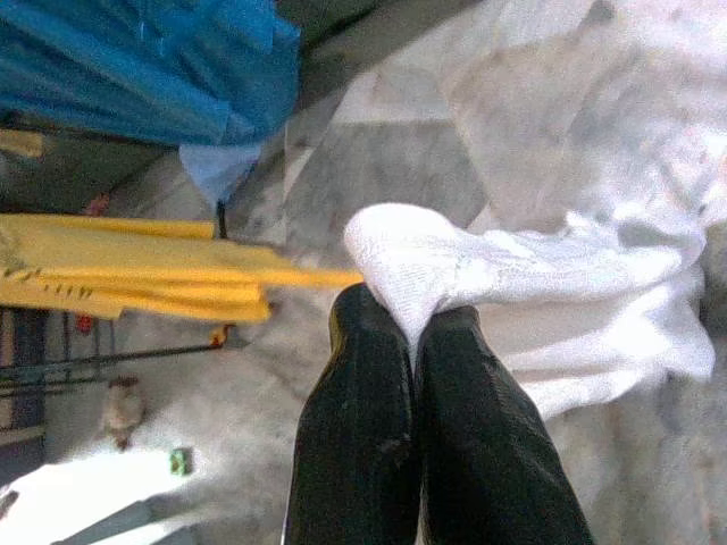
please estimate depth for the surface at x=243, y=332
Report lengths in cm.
120.8 centimetres.
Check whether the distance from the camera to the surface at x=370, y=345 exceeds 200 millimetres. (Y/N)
N.
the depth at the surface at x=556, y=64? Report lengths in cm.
79.9 centimetres.
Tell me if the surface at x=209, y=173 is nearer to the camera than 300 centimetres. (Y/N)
Y.
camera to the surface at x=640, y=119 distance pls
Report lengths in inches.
28.2 inches.
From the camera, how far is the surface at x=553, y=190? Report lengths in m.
0.777 metres.
